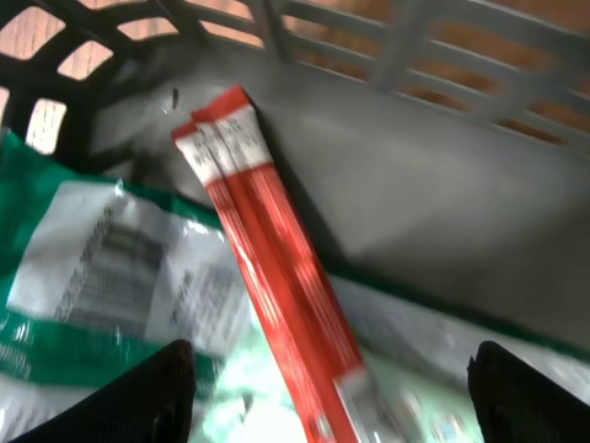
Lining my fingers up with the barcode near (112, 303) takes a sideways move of 8cm left.
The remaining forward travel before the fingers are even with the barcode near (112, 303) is 5cm.
